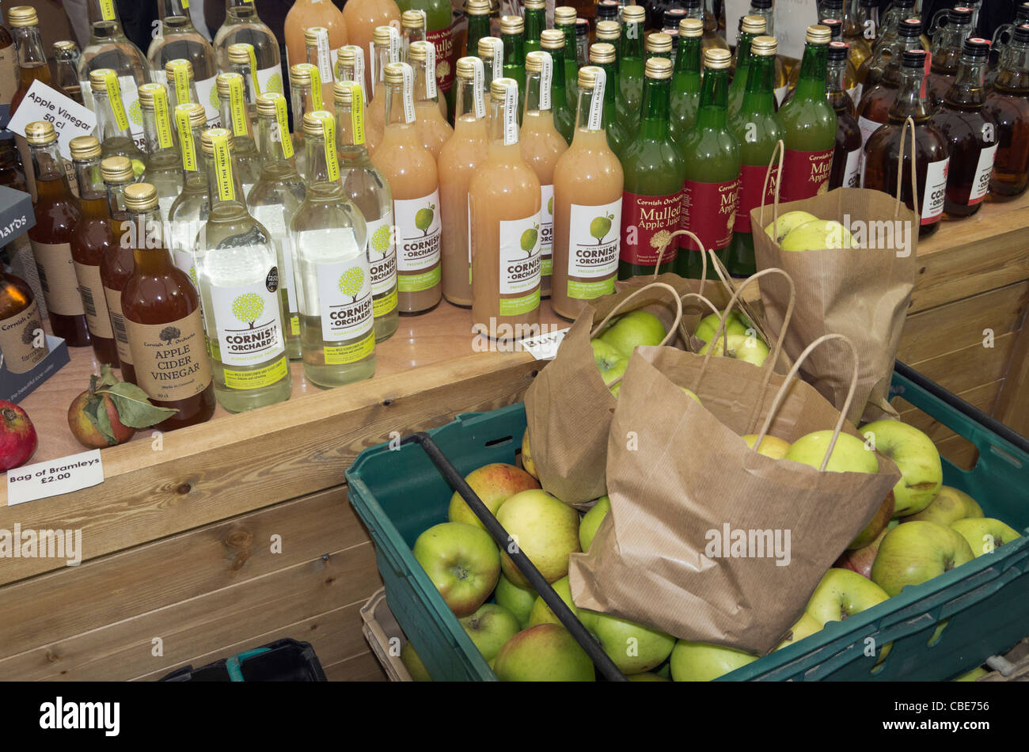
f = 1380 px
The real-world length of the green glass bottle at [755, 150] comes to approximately one foot.
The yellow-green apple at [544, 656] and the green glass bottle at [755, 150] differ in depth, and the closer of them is the yellow-green apple.
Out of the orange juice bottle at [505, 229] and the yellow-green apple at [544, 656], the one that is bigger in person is the orange juice bottle.
